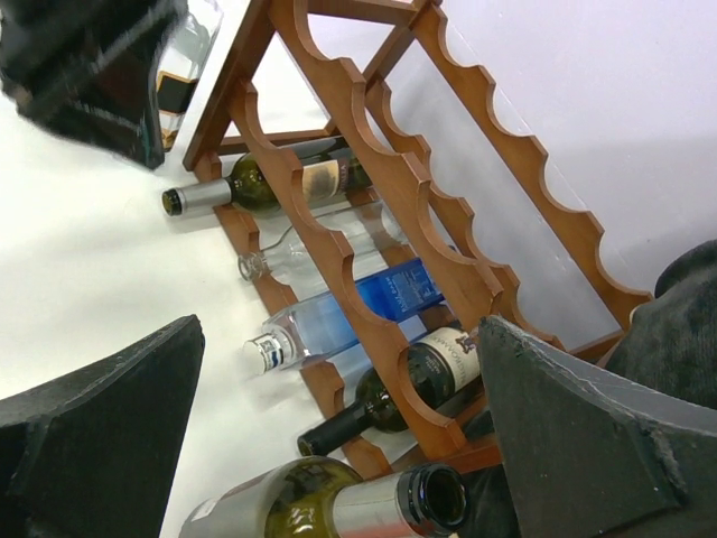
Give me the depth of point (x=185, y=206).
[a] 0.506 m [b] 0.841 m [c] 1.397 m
a
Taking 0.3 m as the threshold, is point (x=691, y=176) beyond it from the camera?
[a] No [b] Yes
b
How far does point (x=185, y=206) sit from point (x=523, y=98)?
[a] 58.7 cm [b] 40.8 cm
b
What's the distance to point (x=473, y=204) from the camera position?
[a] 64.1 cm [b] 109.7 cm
a
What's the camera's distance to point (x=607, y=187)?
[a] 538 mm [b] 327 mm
a
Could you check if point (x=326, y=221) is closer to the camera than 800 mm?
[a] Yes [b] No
a
